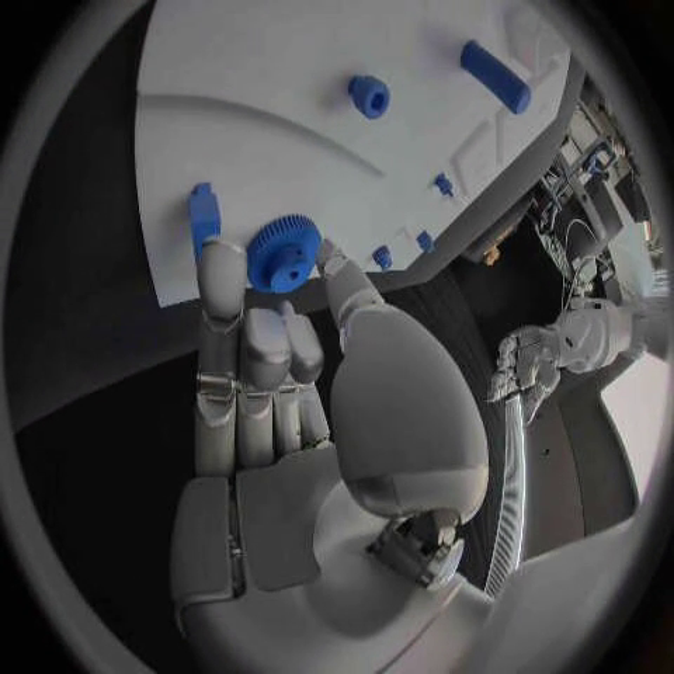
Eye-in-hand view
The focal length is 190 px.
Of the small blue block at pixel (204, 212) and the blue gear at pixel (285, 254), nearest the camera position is the small blue block.
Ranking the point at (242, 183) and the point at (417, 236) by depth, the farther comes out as the point at (417, 236).
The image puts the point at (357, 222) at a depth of 6.2 inches.
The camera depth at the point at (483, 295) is 81.8 inches.
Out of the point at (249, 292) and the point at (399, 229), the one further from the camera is the point at (399, 229).
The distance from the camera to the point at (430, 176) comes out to 5.6 inches.
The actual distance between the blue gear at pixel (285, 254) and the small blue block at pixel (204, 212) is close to 2.5 inches.
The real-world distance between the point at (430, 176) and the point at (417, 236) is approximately 4.5 inches.
